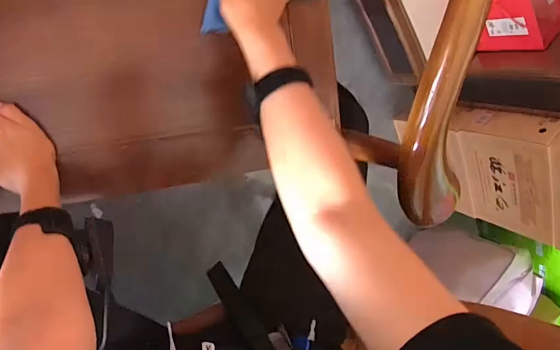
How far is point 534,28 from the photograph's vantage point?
2.475ft

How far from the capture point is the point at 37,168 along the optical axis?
0.39 meters

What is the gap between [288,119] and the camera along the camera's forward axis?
0.38 m

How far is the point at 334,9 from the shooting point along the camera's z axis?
1.01 meters

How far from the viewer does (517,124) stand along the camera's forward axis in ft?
2.63

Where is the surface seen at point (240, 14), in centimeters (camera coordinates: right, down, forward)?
(-3.8, -16.9, 41.1)

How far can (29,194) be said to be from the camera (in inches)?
14.47

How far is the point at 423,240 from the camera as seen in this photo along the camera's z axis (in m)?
1.16

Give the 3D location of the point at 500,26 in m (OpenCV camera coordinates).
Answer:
(0.546, -0.324, 0.842)

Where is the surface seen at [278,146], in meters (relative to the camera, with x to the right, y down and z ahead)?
(-0.001, -0.026, 0.379)

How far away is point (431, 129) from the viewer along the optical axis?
0.34 metres

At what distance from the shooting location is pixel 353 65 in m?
1.06
